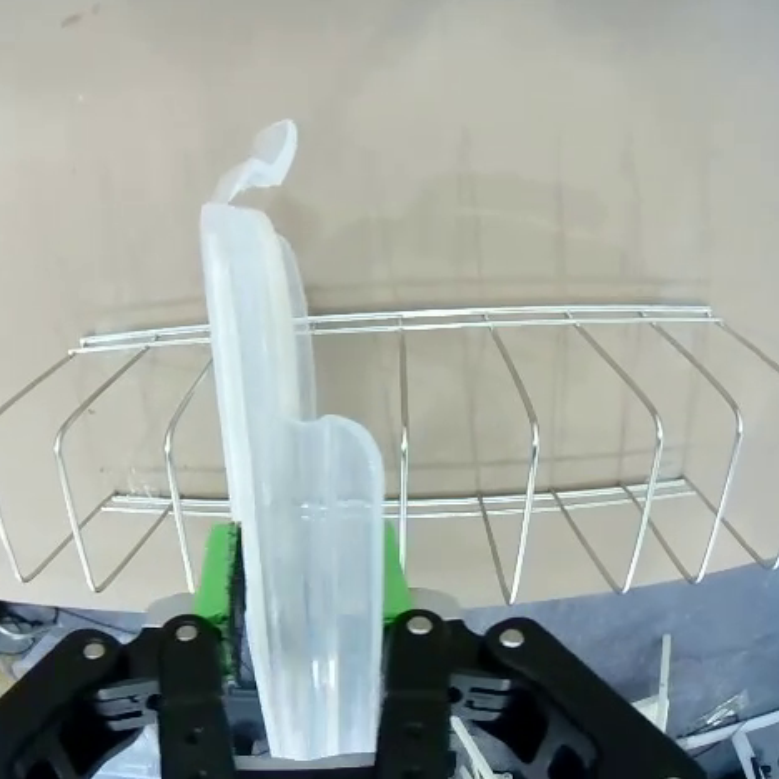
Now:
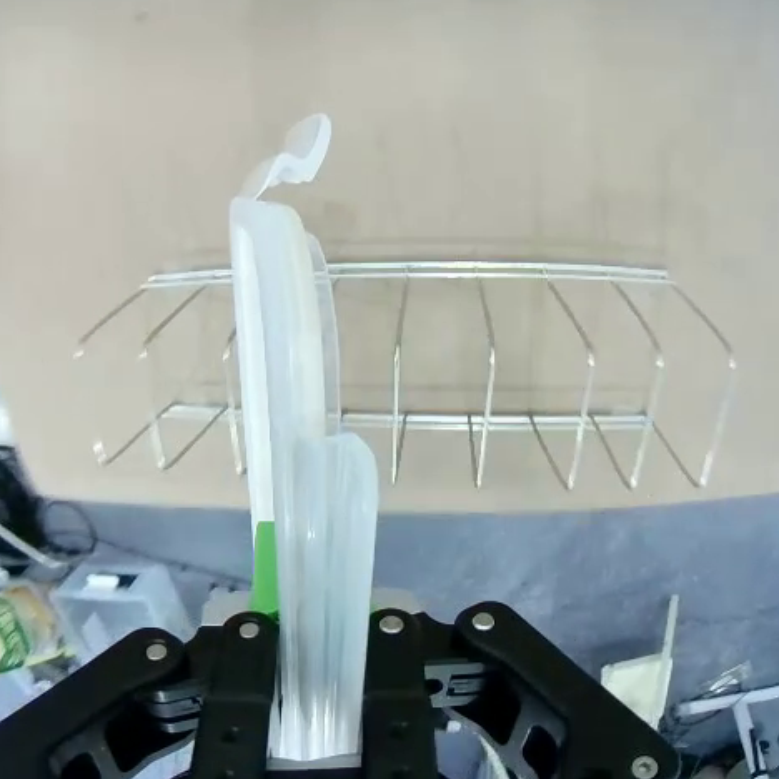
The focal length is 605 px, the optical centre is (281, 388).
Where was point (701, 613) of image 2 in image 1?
[694, 649]
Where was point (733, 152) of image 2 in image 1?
[774, 163]
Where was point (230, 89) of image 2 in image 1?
[174, 101]
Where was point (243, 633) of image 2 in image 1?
on the gripper
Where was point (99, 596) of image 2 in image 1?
hidden
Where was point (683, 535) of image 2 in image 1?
hidden
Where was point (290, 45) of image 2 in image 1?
[248, 44]
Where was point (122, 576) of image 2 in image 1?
hidden
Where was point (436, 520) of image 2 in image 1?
hidden
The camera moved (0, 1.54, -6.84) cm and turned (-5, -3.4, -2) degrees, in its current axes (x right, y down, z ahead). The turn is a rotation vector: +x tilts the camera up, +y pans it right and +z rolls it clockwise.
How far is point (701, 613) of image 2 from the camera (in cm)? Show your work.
Same point in image 1: (694, 649)
Lens distortion: too large to triangulate
Estimated depth ≈ 132.8 cm
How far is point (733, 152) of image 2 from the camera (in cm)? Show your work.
Same point in image 1: (774, 163)
Lens distortion: too large to triangulate
Estimated depth ≈ 24.3 cm
